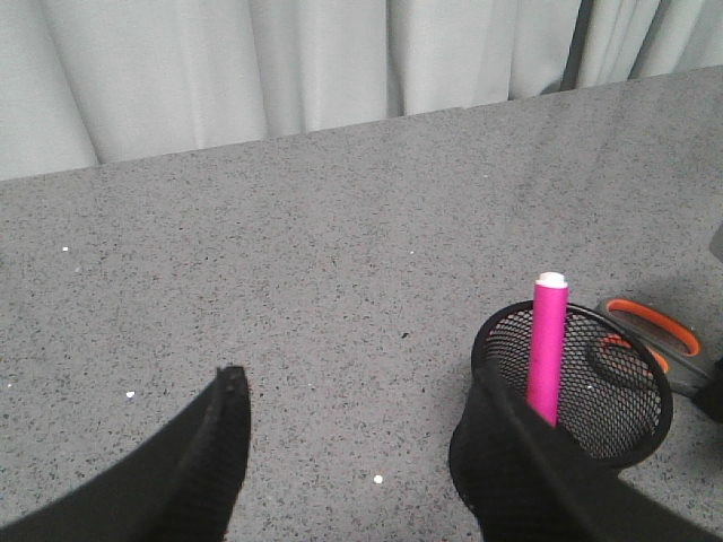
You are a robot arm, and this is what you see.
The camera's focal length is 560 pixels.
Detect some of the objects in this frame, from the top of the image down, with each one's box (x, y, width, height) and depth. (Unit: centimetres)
white curtain: [0, 0, 723, 180], 48.0 cm
pink marker: [526, 272, 42, 155], 27.2 cm
scissors with orange handle: [598, 298, 116, 99], 39.1 cm

